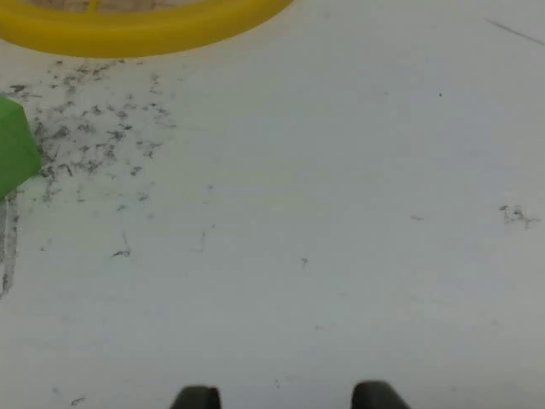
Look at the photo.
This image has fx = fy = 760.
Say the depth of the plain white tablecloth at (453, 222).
Somewhere near 31.6 cm.
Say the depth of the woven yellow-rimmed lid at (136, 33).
Somewhere near 40.7 cm.
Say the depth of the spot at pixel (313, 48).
Somewhere near 41.9 cm.
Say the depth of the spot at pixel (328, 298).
Somewhere near 28.7 cm.
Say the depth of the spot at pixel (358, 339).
Somewhere near 27.2 cm.
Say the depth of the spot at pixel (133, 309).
Somewhere near 28.5 cm.
